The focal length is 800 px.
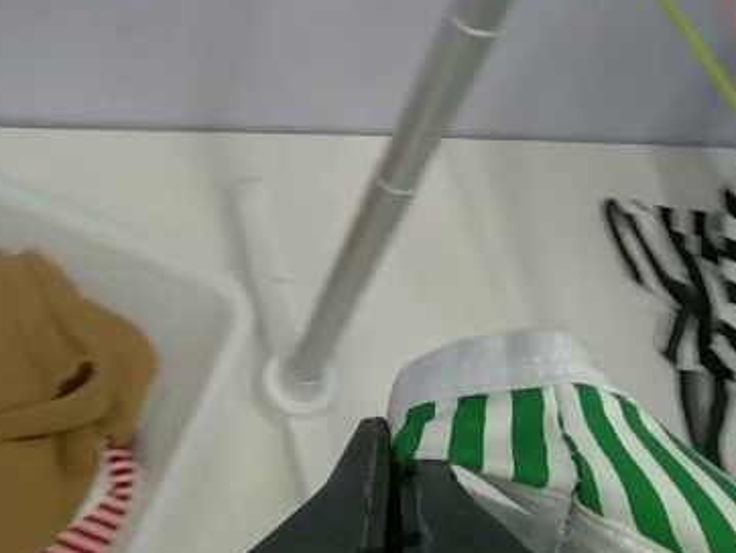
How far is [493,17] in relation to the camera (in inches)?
12.18

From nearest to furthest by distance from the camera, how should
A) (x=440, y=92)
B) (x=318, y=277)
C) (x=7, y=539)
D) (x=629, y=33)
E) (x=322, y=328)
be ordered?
(x=440, y=92) < (x=7, y=539) < (x=322, y=328) < (x=318, y=277) < (x=629, y=33)

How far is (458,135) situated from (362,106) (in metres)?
0.109

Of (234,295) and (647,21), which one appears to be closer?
(234,295)

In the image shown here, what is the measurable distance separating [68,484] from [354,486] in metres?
0.354

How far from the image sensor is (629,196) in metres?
0.802

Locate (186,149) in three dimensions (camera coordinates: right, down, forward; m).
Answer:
(-0.156, -0.108, 0.702)

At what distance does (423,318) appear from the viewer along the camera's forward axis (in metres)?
0.661

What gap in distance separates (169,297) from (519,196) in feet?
1.232

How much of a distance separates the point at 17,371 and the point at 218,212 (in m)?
0.273

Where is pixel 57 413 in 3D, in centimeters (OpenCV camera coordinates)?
(-16.3, 7.3, 42.1)

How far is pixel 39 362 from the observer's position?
1.447 feet

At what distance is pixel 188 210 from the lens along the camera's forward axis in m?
0.667

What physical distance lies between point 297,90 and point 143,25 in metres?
0.139

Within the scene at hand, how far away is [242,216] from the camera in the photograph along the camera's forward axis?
661 millimetres

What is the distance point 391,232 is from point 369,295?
0.243 meters

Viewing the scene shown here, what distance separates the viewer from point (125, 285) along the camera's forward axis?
53.1cm

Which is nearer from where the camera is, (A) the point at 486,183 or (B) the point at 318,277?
(B) the point at 318,277

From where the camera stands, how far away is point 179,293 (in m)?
0.523

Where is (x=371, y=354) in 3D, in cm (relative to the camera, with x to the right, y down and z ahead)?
(0.3, 6.3, 62.8)

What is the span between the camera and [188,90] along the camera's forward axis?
0.675 metres

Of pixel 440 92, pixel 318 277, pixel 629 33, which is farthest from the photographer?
pixel 629 33

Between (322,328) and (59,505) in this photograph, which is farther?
(322,328)
